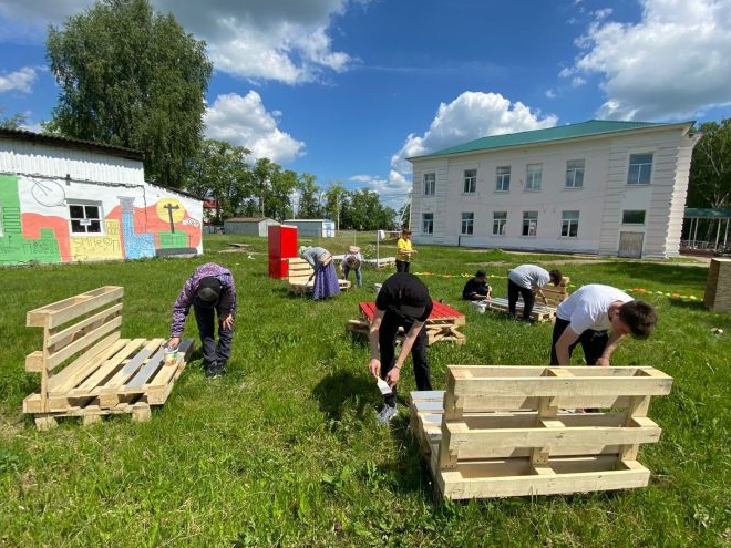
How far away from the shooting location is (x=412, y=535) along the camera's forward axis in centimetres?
223

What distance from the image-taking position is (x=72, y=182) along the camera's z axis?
14230 millimetres

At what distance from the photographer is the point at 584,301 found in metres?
3.27

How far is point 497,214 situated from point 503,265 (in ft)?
43.0

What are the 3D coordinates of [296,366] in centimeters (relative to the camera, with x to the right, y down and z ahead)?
(-86, 118, 462)

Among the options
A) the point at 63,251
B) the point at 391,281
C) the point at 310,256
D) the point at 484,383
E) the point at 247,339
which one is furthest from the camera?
the point at 63,251

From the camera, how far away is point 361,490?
2570 millimetres

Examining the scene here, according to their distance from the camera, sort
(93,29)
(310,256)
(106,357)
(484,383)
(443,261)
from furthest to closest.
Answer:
1. (93,29)
2. (443,261)
3. (310,256)
4. (106,357)
5. (484,383)

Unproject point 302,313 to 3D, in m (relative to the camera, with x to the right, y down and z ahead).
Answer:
(-1.21, 0.78, 7.16)

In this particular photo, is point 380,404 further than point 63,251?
No

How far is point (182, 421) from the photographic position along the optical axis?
3352 mm

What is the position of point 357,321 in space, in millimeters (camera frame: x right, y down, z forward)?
(-116, 735, 5600)

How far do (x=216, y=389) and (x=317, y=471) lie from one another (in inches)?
70.9

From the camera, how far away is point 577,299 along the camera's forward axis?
138 inches

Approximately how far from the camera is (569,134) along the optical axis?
25738 millimetres

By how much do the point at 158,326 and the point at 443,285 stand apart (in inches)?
295

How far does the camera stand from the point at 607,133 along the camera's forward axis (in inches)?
922

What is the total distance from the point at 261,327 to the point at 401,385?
299cm

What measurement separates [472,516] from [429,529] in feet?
0.94

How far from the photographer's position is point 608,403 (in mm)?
2301

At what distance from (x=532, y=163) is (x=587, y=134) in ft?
13.3

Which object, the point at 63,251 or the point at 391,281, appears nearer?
the point at 391,281

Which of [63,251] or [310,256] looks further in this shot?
[63,251]
